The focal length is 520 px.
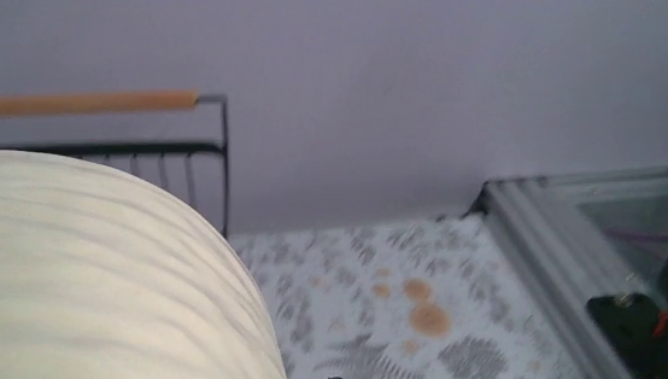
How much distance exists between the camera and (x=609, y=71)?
667 millimetres

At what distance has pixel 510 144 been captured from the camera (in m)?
0.70

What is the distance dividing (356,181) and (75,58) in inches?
14.04

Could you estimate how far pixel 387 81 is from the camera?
0.61 meters

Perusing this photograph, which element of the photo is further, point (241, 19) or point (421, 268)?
point (421, 268)

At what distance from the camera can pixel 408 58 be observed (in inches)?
23.51

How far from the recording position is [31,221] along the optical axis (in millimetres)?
72

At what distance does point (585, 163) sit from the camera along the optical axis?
747mm

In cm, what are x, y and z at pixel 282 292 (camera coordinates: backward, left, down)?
(-54.7, 5.5, 10.9)

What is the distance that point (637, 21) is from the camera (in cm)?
63.5

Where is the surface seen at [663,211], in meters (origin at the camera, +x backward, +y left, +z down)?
(-0.701, -0.412, 0.030)

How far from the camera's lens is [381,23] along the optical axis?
0.57m

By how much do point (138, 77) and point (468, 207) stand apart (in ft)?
1.53

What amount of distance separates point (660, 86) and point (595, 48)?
0.12 meters

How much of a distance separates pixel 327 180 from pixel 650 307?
36.7 cm

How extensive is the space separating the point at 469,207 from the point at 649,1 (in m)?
0.31

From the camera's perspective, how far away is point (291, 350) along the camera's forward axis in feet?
1.60

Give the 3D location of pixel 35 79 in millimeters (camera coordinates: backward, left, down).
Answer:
(-512, 308, -115)

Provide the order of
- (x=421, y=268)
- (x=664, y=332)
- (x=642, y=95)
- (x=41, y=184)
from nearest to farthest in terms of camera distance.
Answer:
1. (x=41, y=184)
2. (x=664, y=332)
3. (x=421, y=268)
4. (x=642, y=95)

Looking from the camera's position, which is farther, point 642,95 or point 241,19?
point 642,95

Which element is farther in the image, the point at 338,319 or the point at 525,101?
the point at 525,101

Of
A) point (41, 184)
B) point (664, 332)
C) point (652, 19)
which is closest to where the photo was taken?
point (41, 184)

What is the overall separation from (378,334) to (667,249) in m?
0.37
